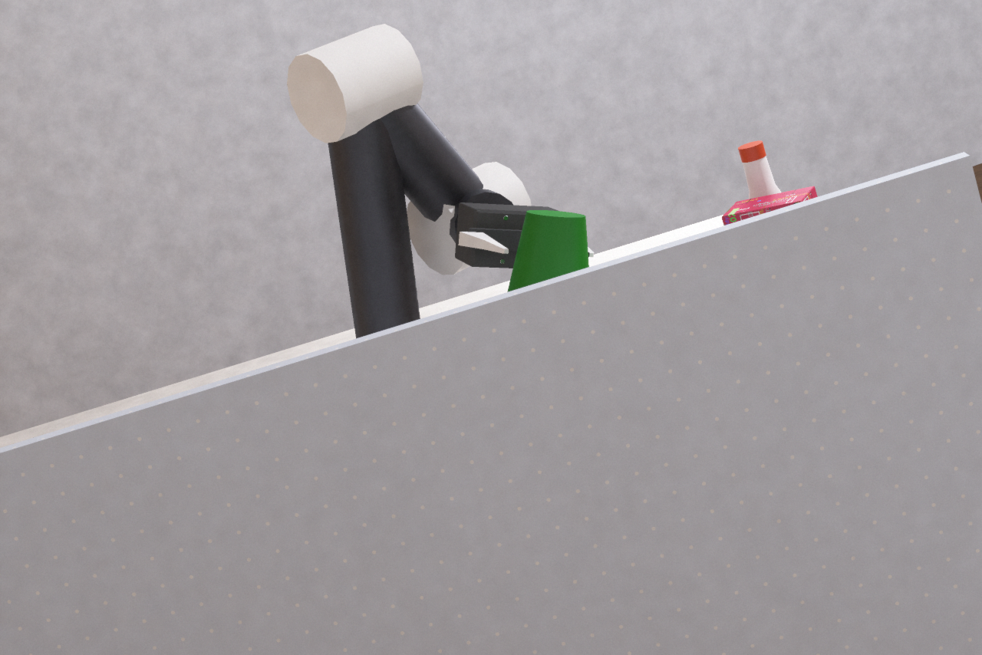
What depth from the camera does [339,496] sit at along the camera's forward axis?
1.79 meters

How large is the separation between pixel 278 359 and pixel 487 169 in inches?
38.90

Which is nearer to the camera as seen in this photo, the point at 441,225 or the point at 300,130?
the point at 441,225

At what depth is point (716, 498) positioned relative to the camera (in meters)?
1.80

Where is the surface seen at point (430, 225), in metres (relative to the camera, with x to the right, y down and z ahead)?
(-0.065, -0.110, 2.090)

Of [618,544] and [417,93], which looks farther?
[417,93]

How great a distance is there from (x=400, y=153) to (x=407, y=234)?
0.10 meters

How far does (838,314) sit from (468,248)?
15.18 inches

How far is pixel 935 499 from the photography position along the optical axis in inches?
70.87

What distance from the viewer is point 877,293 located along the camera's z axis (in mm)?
1750

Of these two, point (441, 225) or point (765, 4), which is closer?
point (441, 225)

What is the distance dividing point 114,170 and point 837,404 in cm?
358.0

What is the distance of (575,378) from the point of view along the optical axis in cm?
176.5

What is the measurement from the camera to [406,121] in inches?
78.40

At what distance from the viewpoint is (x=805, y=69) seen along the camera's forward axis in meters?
5.29

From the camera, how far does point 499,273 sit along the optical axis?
5.28 metres

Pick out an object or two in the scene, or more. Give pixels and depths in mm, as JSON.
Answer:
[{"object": "cup", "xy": [549, 247], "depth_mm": 1814}]

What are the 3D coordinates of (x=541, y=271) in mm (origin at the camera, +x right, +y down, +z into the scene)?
(47, -53, 1815)
